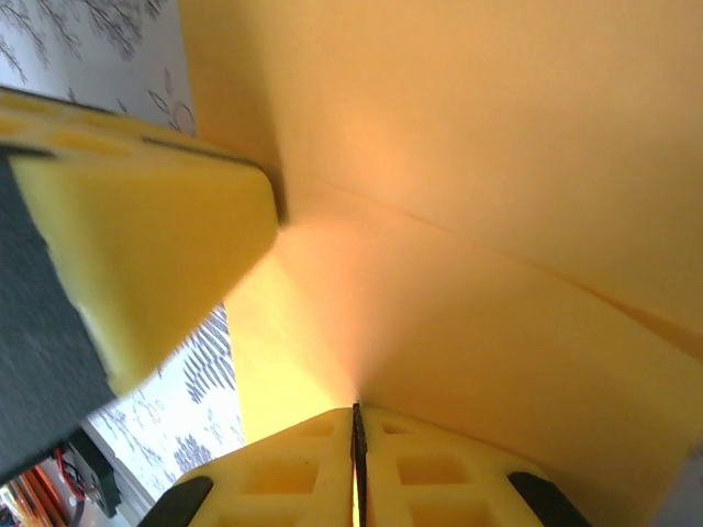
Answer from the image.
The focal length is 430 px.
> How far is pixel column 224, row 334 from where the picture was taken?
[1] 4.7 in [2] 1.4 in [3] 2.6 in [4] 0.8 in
[1]
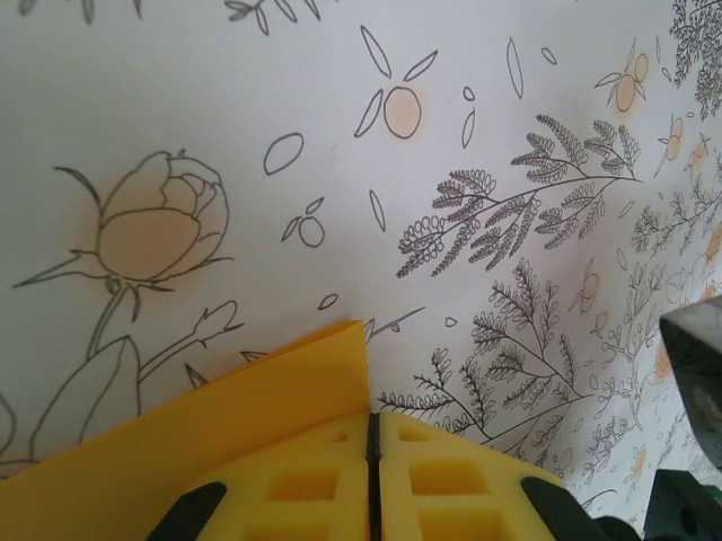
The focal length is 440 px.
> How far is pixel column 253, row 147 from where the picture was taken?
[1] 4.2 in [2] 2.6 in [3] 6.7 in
[2]
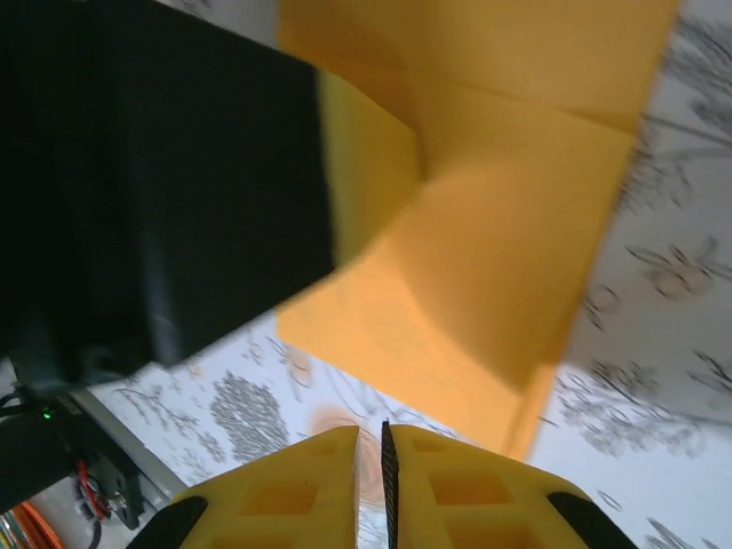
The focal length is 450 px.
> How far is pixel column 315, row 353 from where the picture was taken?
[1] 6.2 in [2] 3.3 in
[1]
